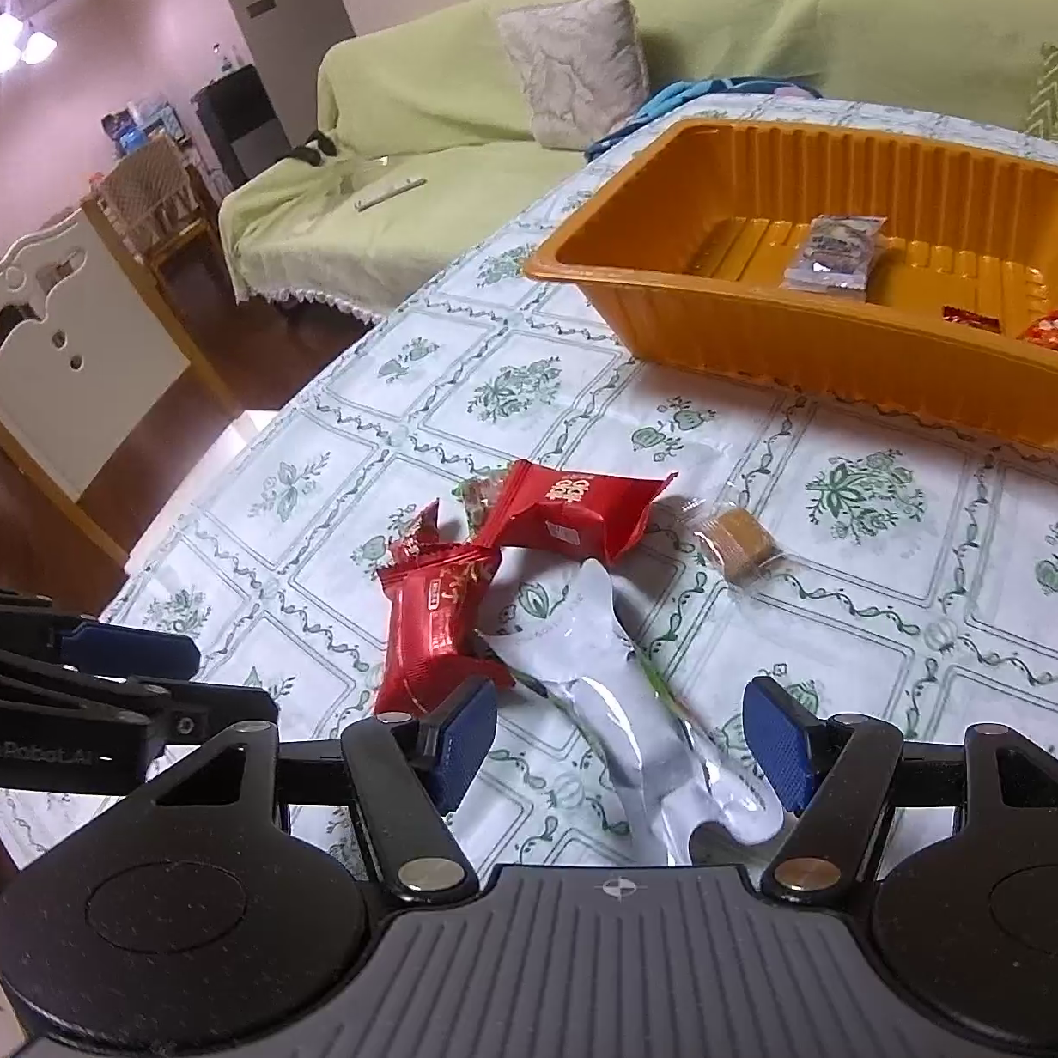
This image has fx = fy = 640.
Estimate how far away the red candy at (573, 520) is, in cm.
23.3
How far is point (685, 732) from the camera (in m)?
0.187
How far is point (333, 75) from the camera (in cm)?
173.9
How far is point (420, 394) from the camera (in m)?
0.331
